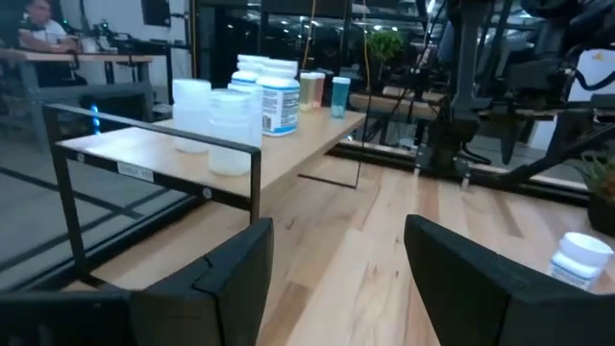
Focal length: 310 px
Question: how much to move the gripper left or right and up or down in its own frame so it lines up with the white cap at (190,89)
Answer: Left by 0.111 meters, up by 0.035 meters.

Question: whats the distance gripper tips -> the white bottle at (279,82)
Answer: 0.266 meters.

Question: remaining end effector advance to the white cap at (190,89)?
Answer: 0.172 meters.

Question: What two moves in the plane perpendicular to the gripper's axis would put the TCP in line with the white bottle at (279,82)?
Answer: Left by 0.045 meters, up by 0.036 meters.

